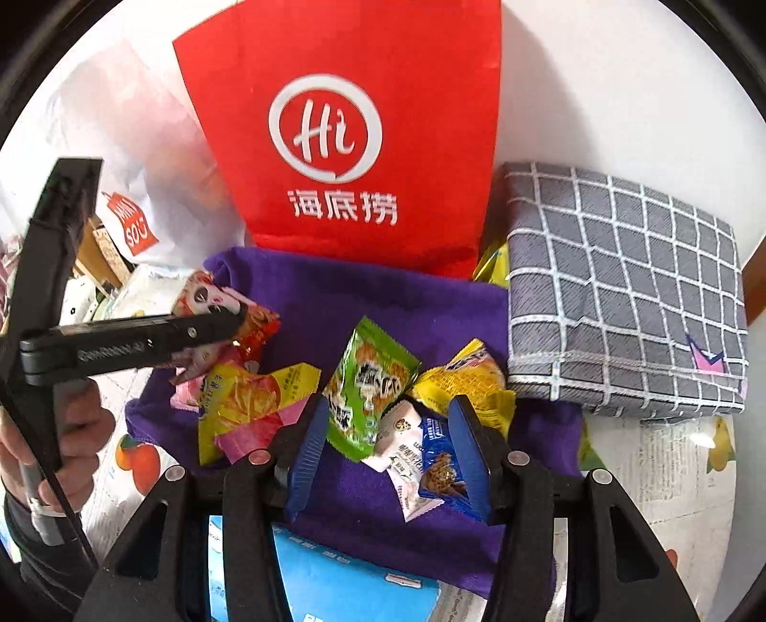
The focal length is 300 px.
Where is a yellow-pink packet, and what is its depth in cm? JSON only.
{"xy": [244, 402], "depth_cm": 16.6}
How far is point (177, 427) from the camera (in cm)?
19.2
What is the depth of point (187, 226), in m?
0.244
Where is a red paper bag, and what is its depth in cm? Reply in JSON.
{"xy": [354, 134], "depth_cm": 15.9}
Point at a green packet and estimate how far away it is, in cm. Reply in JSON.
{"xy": [368, 383], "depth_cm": 17.8}
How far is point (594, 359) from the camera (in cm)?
16.5
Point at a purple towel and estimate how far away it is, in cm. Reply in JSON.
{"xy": [363, 306], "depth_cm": 25.9}
